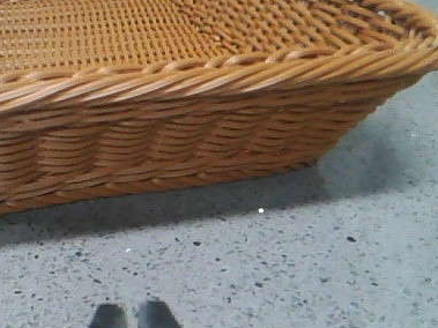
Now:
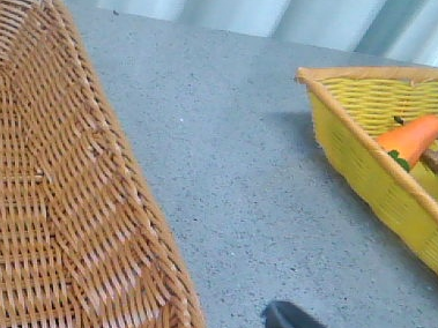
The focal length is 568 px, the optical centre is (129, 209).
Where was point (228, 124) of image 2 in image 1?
hidden
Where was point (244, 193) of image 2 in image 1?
out of view
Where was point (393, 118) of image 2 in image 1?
out of view
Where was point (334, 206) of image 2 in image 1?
out of view
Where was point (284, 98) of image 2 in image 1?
out of view
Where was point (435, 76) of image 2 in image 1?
out of view
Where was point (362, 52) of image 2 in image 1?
out of view
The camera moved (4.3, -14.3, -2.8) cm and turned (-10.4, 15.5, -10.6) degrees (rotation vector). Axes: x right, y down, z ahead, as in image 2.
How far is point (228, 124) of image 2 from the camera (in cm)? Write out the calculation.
In image 1: hidden, so can't triangulate
Estimated depth ≈ 51.6 cm
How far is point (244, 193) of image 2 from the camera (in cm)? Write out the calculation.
In image 1: out of view, so can't triangulate
Estimated depth ≈ 45.2 cm
